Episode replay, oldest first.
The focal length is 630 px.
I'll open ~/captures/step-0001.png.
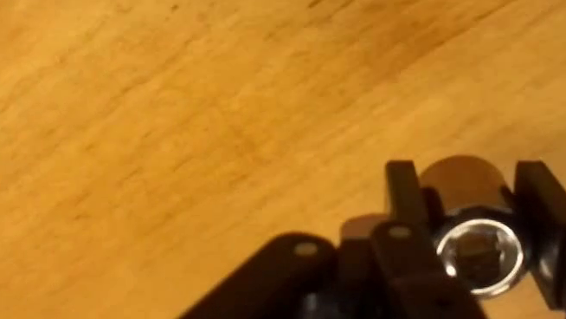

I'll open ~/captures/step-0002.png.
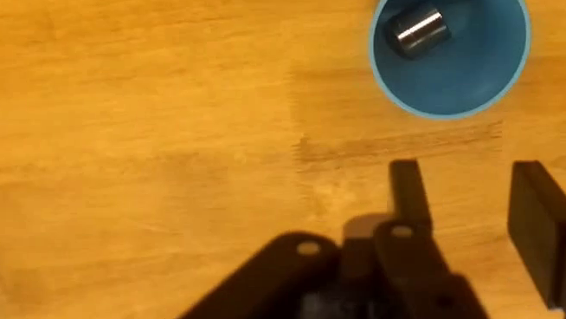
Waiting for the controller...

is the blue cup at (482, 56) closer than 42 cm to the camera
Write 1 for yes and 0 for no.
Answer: 1
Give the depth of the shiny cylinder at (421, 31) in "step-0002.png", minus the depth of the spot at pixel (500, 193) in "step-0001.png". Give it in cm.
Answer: 20.3 cm
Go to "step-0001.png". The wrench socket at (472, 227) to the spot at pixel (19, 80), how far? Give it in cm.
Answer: 16.7 cm
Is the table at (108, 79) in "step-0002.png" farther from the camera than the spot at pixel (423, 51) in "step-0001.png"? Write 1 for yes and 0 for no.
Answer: 1
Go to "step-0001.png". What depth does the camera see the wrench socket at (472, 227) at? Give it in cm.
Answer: 14.2 cm
